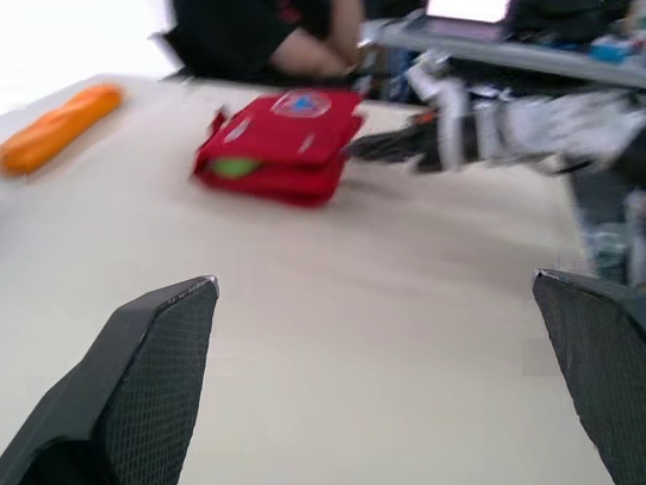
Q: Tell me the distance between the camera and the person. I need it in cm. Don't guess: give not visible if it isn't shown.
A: The depth is 96.3 centimetres.
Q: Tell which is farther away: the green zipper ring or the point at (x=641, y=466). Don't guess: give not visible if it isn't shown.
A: not visible
